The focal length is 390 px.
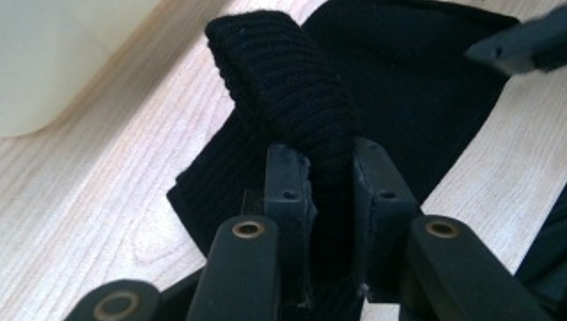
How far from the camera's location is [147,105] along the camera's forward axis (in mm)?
163

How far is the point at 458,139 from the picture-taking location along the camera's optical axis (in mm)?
165

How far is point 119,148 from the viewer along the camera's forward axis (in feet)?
0.53

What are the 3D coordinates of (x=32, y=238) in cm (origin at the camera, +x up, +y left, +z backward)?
(-3.1, 10.0, -15.4)

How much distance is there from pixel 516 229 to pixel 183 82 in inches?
6.06

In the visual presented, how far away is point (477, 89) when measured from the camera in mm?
167

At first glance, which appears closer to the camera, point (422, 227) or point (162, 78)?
point (422, 227)

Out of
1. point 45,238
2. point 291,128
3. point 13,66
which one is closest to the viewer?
point 291,128

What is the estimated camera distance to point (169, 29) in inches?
6.60

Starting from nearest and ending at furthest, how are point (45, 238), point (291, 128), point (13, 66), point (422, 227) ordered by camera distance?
point (422, 227) < point (291, 128) < point (13, 66) < point (45, 238)

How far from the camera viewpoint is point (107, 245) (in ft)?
0.51

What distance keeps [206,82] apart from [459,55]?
112 millimetres

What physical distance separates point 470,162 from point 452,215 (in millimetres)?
24

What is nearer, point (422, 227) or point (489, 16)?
point (422, 227)

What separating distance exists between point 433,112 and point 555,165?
0.06m

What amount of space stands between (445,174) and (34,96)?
163 millimetres

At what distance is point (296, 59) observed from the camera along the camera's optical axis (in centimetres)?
9.8

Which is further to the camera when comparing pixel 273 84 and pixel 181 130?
pixel 181 130

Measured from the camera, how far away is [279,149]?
0.311ft

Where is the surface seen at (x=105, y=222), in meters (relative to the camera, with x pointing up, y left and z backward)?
(-0.025, 0.072, -0.156)

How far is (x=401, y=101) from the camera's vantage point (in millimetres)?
167

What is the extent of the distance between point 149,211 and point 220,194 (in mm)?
47

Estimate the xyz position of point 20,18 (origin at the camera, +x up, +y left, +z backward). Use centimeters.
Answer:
(4.0, 7.5, -10.7)
